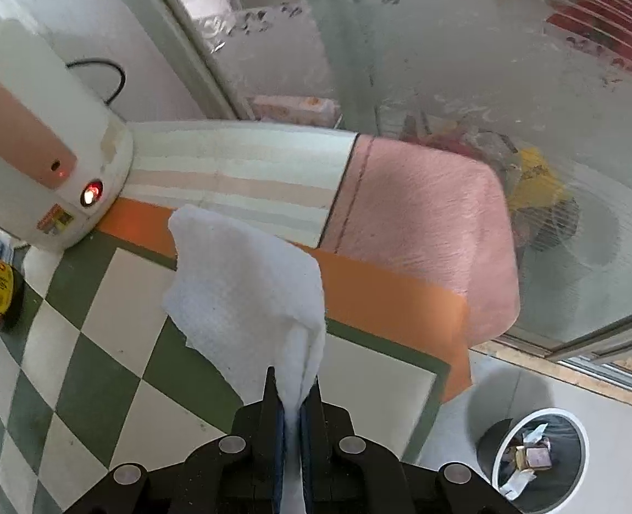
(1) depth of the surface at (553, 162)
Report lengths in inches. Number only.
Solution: 10.9
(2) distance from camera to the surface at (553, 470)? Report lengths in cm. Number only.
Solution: 52.1
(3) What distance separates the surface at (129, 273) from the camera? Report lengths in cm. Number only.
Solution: 19.8
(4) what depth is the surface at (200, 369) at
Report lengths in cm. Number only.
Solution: 16.2
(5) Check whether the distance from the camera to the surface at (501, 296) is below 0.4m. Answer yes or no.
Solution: yes
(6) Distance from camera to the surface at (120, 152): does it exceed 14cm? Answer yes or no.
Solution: yes
